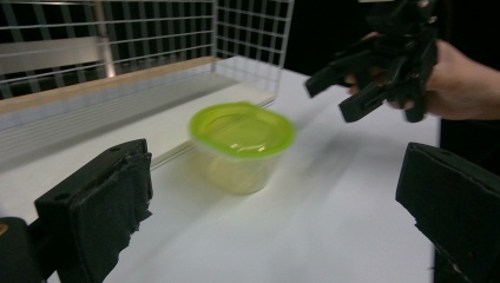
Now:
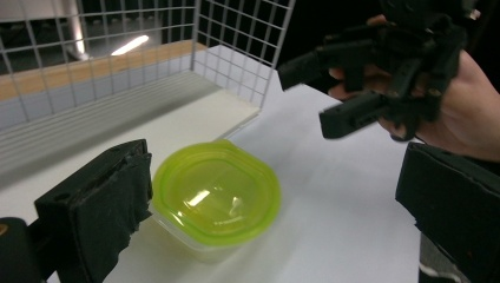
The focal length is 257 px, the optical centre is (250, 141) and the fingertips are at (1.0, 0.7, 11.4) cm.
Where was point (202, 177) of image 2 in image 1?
[227, 125]
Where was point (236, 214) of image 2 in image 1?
[257, 143]
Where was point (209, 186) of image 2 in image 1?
[233, 130]
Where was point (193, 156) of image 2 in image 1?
[220, 111]
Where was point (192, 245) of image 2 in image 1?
[225, 157]
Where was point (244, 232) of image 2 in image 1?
[265, 151]
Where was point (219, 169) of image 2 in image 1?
[241, 120]
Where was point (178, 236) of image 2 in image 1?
[214, 152]
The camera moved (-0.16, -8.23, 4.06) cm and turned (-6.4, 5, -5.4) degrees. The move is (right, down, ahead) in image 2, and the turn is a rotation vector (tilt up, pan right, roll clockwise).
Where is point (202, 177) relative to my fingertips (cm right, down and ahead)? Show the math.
Match in image 1: (227, 125)
Lens distortion: small
Corrected for the turn = (227, 125) rotated by (6.4, -5, 5.4) degrees = (207, 92)
Disparity in y = 92 - 177 = -85 px
Pixels from centre = 92 - 141 = -49 px
Depth = (focal length * move down - pixels from centre * move ahead) / disparity = (257 * (-8.23) - (-49) * 4.06) / (-85) = (-2115.11 - (-198.94)) / (-85) = -1916.17 / (-85) = 22.5 cm
Right of the camera = (x - centre x) * depth / focal length = (202 - 250) * 22.5 / 257 = -4.2 cm
Down from the camera = (y - centre y) * depth / focal length = (177 - 141) * 22.5 / 257 = 3.2 cm
Offset = (right, down, depth) - fingertips = (-4.2, 3.2, 22.5) - (1.0, 0.7, 11.4) = (-5.2, 2.5, 11.1) cm
Between the fingers? no
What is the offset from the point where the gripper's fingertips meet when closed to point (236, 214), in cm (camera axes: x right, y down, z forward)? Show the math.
Match in image 1: (257, 143)
Lens distortion: small
Corrected for the turn = (257, 143) rotated by (6.4, -5, 5.4) degrees = (236, 114)
Disparity in y = 114 - 214 = -100 px
Pixels from centre = 114 - 141 = -27 px
Depth = (focal length * move down - pixels from centre * move ahead) / disparity = (257 * (-8.23) - (-27) * 4.06) / (-100) = (-2115.11 - (-109.62)) / (-100) = -2005.49 / (-100) = 20.1 cm
Right of the camera = (x - centre x) * depth / focal length = (236 - 250) * 20.1 / 257 = -1.1 cm
Down from the camera = (y - centre y) * depth / focal length = (214 - 141) * 20.1 / 257 = 5.7 cm
Offset = (right, down, depth) - fingertips = (-1.1, 5.7, 20.1) - (1.0, 0.7, 11.4) = (-2.1, 5.0, 8.7) cm
Between the fingers? no
